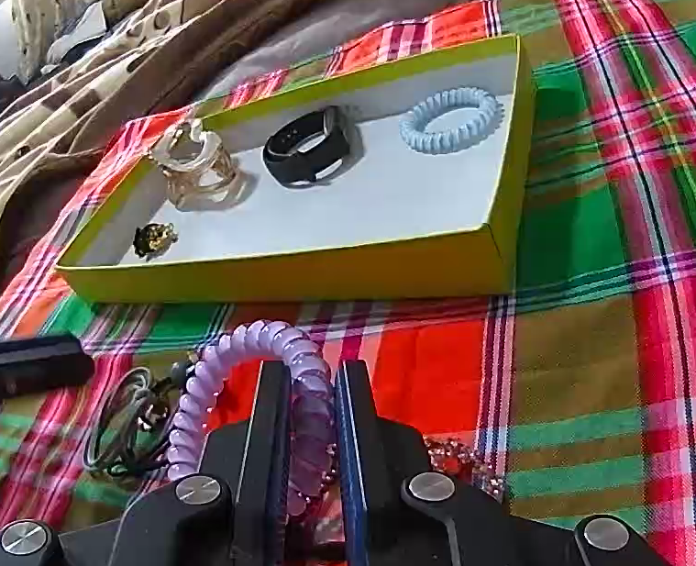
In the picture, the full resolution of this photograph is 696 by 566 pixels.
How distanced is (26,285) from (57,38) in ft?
7.925

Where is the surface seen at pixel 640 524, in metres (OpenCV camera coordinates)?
(0.080, 0.067, 0.129)

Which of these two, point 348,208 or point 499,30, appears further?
point 499,30

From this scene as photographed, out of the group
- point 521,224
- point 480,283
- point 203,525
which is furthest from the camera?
point 521,224

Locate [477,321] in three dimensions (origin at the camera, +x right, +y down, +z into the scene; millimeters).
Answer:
(47, 14, 202)

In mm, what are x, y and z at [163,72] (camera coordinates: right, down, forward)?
(-237, -270, 667)

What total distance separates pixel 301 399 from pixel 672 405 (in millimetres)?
111

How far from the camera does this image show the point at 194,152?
14.35 inches

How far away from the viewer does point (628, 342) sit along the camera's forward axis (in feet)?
0.550

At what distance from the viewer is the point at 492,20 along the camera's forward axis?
358mm

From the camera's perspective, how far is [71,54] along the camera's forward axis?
2146mm

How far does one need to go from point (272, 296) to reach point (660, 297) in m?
0.164

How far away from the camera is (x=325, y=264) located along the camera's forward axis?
22.2cm

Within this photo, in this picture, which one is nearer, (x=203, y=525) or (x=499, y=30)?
(x=203, y=525)

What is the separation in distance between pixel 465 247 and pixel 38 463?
9.33 inches

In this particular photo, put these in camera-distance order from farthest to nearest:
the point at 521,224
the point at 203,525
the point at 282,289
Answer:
the point at 282,289 → the point at 521,224 → the point at 203,525

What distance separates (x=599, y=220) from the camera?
8.06 inches

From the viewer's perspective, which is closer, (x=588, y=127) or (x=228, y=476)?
(x=228, y=476)

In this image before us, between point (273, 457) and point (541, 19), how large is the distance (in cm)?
34.8

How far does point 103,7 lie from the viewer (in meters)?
2.179

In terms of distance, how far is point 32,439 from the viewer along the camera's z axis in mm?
269

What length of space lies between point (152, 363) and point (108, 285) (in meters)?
0.070

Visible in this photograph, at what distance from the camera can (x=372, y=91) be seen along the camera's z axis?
0.327 m
